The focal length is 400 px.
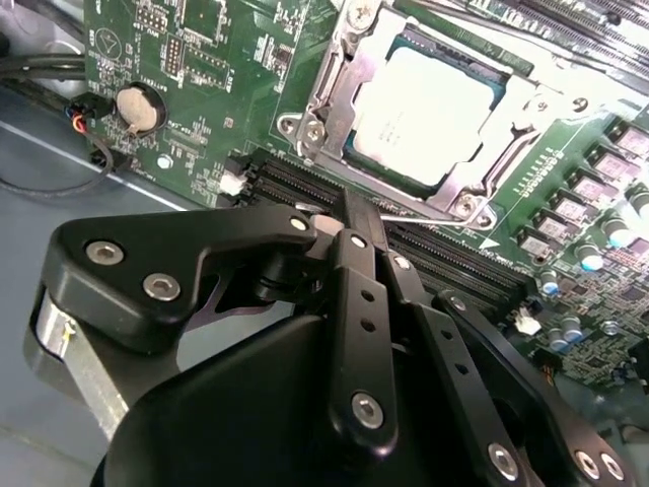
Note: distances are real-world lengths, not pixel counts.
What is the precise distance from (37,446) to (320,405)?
10.5 centimetres

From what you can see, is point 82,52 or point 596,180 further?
point 82,52

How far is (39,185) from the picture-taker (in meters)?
0.18

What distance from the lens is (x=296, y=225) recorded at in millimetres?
112

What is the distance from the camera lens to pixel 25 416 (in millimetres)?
121

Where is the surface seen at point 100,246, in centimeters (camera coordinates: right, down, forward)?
(-4.0, 0.1, 7.3)

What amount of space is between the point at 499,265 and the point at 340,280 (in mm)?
119

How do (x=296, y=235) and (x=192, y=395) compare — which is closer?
(x=192, y=395)

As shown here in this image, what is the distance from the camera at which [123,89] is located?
0.17 m

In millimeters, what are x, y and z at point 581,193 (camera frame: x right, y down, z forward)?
(97, -18, 149)

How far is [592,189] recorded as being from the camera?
148 mm

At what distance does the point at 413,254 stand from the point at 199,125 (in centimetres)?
11.6

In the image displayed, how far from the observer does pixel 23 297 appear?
14.6cm

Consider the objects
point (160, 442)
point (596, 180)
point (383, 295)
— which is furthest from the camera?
point (596, 180)

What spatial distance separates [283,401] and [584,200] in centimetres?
14.7

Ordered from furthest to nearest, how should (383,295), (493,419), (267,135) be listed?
(267,135) > (383,295) > (493,419)

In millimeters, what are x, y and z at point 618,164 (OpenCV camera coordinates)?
(104, -27, 140)

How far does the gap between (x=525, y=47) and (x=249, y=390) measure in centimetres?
13.5

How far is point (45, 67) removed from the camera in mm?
195

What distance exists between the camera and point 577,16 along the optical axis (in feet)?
0.40

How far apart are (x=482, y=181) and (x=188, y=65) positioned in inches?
5.10

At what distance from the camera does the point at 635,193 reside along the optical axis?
0.15 meters

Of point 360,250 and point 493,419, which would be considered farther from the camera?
point 360,250
